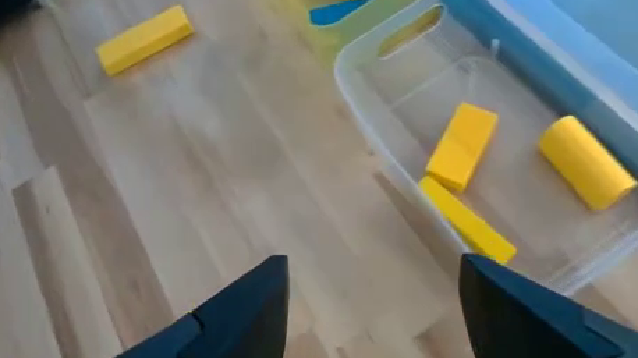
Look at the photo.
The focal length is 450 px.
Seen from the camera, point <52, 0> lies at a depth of 516 mm.
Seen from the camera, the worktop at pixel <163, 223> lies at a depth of 367 mm.
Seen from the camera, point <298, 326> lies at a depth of 310 mm.
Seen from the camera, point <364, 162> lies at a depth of 355 mm.
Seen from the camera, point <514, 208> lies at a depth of 313 mm.
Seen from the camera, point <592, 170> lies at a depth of 281 mm.
